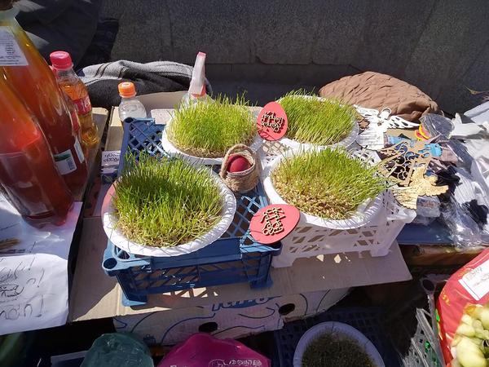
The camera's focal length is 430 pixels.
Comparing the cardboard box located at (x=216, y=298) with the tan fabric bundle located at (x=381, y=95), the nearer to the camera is the cardboard box.
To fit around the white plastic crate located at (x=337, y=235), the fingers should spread nine inches.
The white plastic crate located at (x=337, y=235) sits twenty-seven inches from the camera.
